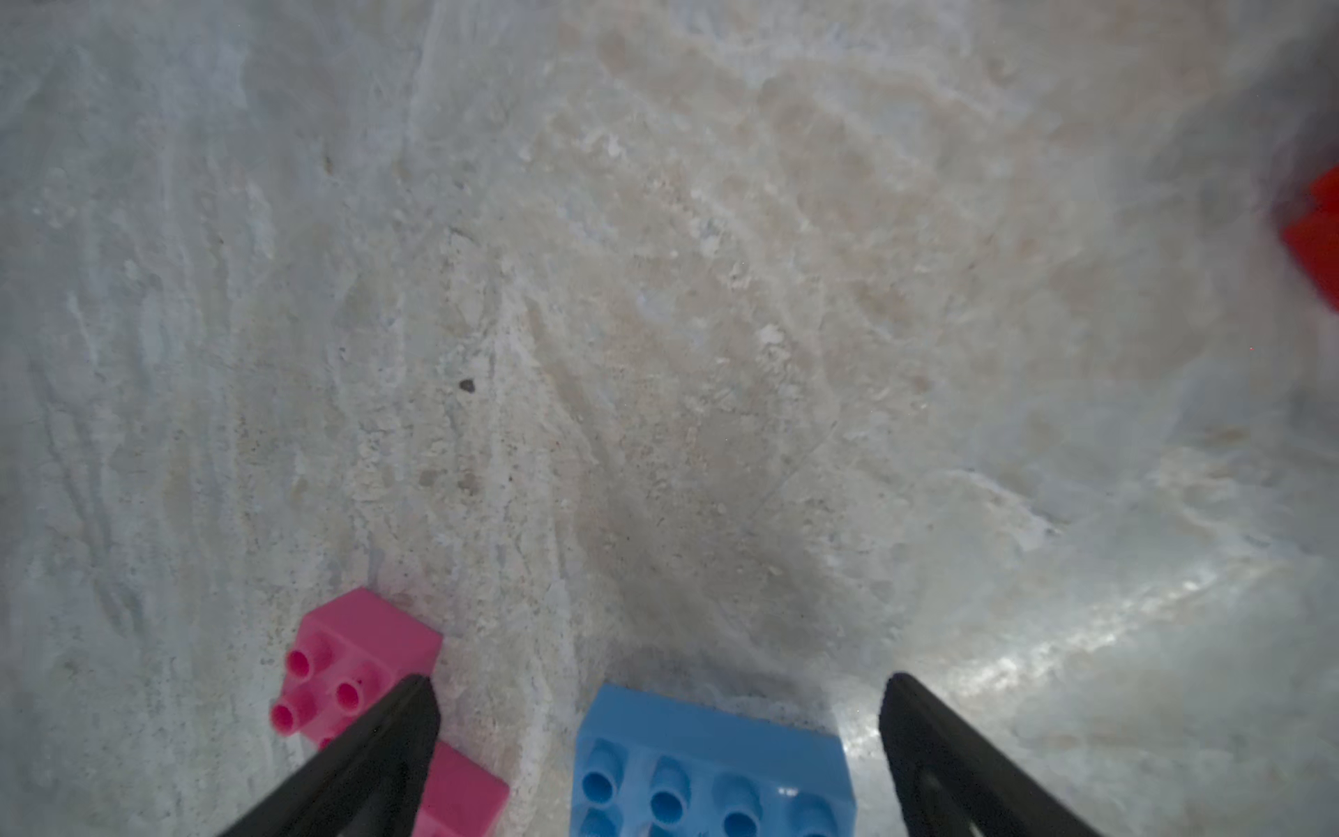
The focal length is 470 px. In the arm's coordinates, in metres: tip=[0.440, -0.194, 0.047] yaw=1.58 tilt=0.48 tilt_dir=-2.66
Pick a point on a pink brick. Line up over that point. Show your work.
Pink brick: at (360, 643)
Going straight down, the gripper lands at: (686, 622)
Offset right in the image ≈ -0.087 m
Offset up in the image ≈ -0.006 m
Image right, in the arm's axes = (cos(yaw), sin(yaw)) = (cos(1.58), sin(1.58)) = (-0.009, 1.000)
Image up, in the arm's axes = (-sin(yaw), cos(yaw)) = (-1.000, -0.009)
Move = offset right × image right + offset up × image up = -0.087 × (-0.009, 1.000) + (-0.006) × (-1.000, -0.009) = (0.007, -0.087) m
Target = tip + move = (0.440, -0.194) + (0.007, -0.087) = (0.447, -0.281) m
Distance to move = √(0.007² + (-0.087)²) = 0.087 m
Lined up before the move (within 0.02 m)? 0.087 ≥ 0.02, so no
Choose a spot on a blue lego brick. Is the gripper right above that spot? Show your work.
Blue lego brick: at (681, 768)
Going straight down, the gripper lands at: (686, 622)
Offset right in the image ≈ 0.002 m
Offset up in the image ≈ -0.025 m
Image right, in the arm's axes = (cos(yaw), sin(yaw)) = (cos(1.58), sin(1.58)) = (-0.009, 1.000)
Image up, in the arm's axes = (-sin(yaw), cos(yaw)) = (-1.000, -0.009)
Move = offset right × image right + offset up × image up = 0.002 × (-0.009, 1.000) + (-0.025) × (-1.000, -0.009) = (0.025, 0.002) m
Target = tip + move = (0.440, -0.194) + (0.025, 0.002) = (0.465, -0.192) m
Distance to move = √(0.025² + 0.002²) = 0.025 m
Lined up (within 0.02 m)? 0.025 ≥ 0.02, so no
